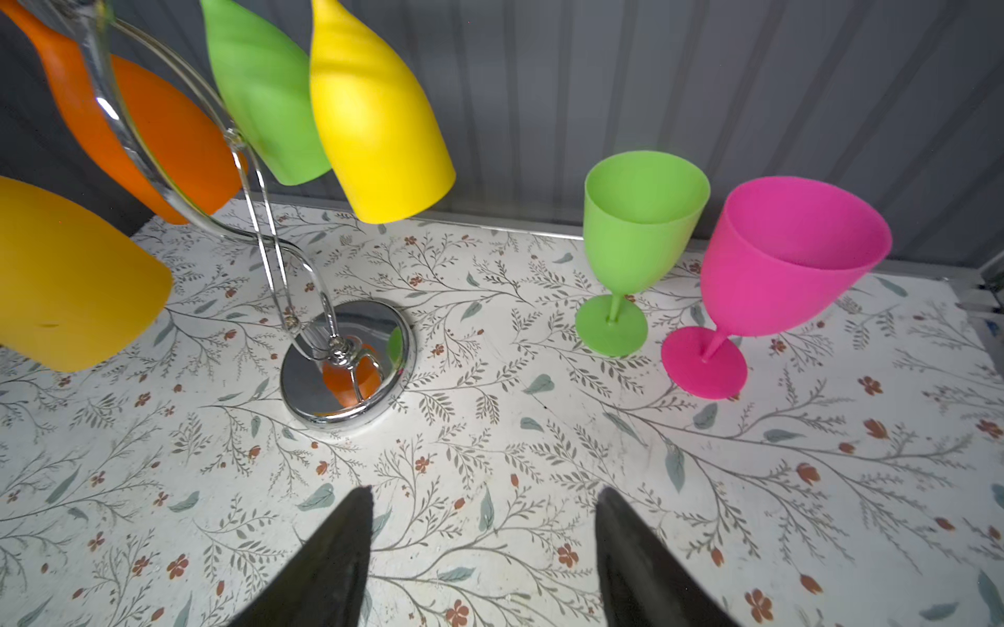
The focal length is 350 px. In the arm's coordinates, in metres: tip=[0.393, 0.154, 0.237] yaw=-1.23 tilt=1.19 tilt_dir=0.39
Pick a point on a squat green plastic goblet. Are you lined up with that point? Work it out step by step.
Squat green plastic goblet: at (646, 188)
Where the gripper would land if it went straight down: (512, 587)
Offset right in the picture ~ 0.132 m
Offset up in the picture ~ 0.237 m
Picture right, in the arm's axes = (cos(yaw), sin(yaw)) = (cos(-1.23), sin(-1.23)) = (0.334, -0.942)
Picture up, in the arm's axes = (-sin(yaw), cos(yaw)) = (0.942, 0.334)
Move = offset right * picture right + offset up * picture up = 0.132 * (0.334, -0.942) + 0.237 * (0.942, 0.334) = (0.267, -0.045) m
New position = tip + move = (0.393, 0.154) + (0.267, -0.045) = (0.660, 0.109) m
Distance to move = sqrt(0.267**2 + (-0.045)**2) = 0.271 m
Lined up (within 0.02 m)? 0.271 >= 0.02, so no
